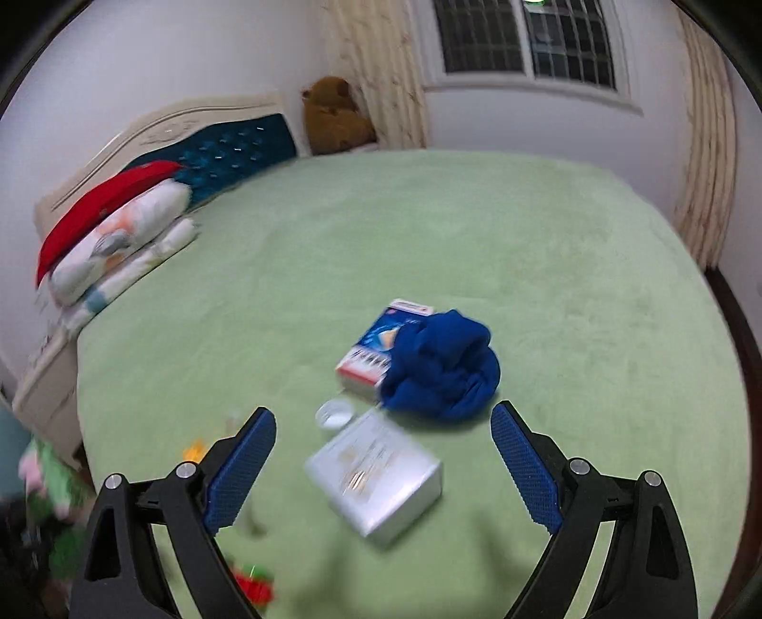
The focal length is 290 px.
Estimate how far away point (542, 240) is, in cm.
39.3
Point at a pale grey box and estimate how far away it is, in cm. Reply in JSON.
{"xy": [376, 475], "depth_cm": 13.4}
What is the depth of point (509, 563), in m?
0.12
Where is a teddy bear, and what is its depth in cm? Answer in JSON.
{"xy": [337, 127], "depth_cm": 160.6}
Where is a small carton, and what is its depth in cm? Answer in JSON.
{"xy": [363, 366], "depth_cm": 22.4}
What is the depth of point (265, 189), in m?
1.11
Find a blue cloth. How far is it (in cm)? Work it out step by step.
Pixel: (443, 374)
Opposite edges: (432, 418), (456, 310)
Span in the image = √((456 − 432)² + (418 − 310)²) = 111 px
Actual span ≈ 7.8 cm
Distance from the camera = focal length × actual span / span in the image = 290 × 7.8 / 111 = 20.4 cm
